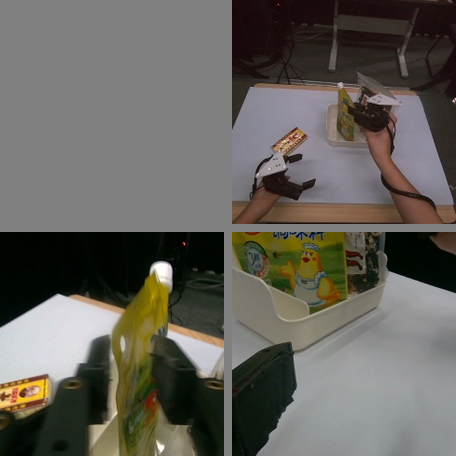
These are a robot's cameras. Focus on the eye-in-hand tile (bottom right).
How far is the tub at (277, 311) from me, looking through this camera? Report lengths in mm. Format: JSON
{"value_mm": 223}
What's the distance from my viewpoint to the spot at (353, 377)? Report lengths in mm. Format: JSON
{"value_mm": 236}
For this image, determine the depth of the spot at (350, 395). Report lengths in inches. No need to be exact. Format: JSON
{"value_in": 8}
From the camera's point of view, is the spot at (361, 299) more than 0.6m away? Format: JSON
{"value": false}
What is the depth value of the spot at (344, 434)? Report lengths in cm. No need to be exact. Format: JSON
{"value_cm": 18}
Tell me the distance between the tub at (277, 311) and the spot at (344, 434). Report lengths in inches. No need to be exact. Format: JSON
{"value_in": 5}
